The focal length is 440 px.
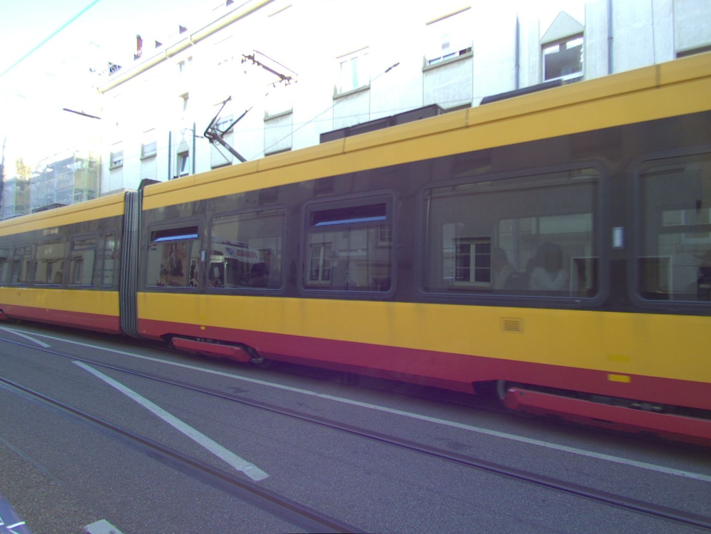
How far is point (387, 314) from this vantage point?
17.2 feet

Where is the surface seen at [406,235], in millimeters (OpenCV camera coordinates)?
(844, -514, 7459)

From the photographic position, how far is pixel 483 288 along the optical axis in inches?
181

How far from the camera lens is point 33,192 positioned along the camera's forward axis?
32.8m

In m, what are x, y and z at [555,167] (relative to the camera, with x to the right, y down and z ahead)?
(1.87, -0.91, 4.26)

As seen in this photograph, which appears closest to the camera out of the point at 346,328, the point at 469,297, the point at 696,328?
the point at 696,328

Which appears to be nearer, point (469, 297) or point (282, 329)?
point (469, 297)

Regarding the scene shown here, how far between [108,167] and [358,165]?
99.1 ft

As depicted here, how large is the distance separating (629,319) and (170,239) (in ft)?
24.1

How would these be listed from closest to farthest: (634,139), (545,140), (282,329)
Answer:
(634,139)
(545,140)
(282,329)

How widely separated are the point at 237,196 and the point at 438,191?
345 centimetres

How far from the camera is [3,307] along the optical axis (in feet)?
43.3

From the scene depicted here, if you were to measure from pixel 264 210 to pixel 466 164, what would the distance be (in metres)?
3.14

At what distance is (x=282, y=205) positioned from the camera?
20.7ft

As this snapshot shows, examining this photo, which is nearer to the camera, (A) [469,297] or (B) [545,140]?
(B) [545,140]

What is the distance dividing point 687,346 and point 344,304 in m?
3.38

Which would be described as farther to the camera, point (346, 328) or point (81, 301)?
point (81, 301)

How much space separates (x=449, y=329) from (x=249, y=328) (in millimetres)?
3220

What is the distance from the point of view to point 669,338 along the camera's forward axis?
146 inches

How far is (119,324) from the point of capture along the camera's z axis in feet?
29.4

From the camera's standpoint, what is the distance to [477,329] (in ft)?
15.1

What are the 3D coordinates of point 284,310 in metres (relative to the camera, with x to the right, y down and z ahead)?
(-1.00, 0.60, 6.19)

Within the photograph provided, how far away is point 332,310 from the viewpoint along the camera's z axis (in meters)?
5.71
